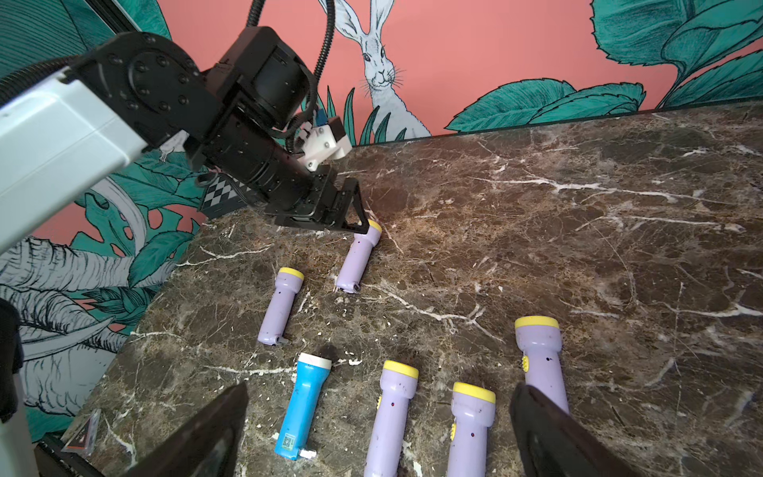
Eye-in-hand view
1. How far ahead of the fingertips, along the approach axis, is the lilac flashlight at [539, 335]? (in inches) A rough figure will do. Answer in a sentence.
Ignoring sideways offset, the lilac flashlight at [539, 335] is ahead of the fingertips along the gripper's pointing direction by 6in.
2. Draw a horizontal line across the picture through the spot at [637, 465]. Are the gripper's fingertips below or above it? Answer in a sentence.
The gripper's fingertips appear above the spot at [637, 465] in the picture.
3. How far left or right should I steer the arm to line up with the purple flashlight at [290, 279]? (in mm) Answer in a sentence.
The sideways correction needed to align the end effector with the purple flashlight at [290, 279] is 156mm left.
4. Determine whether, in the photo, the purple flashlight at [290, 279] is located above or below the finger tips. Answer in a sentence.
In the photo, the purple flashlight at [290, 279] is above the finger tips.
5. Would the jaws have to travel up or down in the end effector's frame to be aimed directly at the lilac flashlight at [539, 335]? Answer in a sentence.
In the gripper frame, pointing straight at the lilac flashlight at [539, 335] requires the gripper to move down.
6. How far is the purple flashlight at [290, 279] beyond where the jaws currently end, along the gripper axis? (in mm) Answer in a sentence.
To be level with the purple flashlight at [290, 279], the gripper must still advance 330mm.
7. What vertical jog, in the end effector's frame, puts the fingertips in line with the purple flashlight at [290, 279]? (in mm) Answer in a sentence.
The gripper's vertical error to the purple flashlight at [290, 279], expressed in its own frame, is 170mm down.
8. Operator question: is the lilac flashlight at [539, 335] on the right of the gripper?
yes
